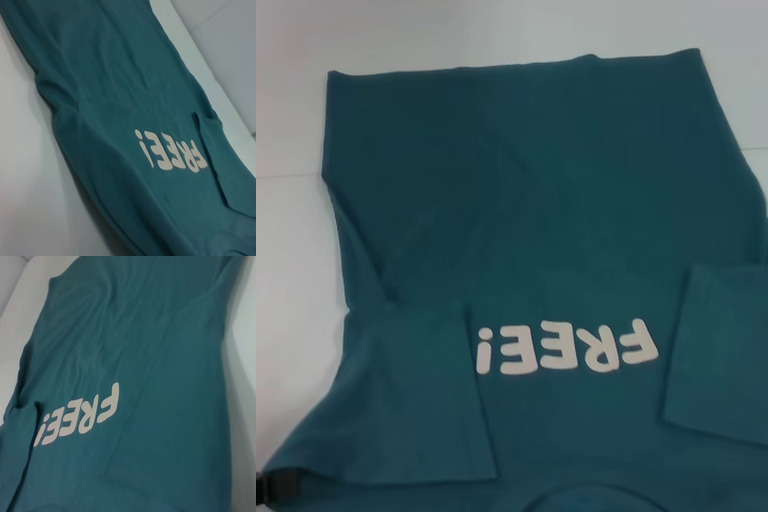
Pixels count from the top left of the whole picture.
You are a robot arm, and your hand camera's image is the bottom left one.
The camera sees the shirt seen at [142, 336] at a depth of 16 inches.
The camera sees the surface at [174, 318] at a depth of 15 inches.
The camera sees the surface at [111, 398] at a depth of 15 inches.
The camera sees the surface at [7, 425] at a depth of 23 inches.
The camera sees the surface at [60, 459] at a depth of 16 inches.
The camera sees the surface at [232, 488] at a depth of 10 inches.
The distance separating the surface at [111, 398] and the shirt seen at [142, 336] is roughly 3 inches.
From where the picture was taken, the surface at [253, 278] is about 12 inches away.
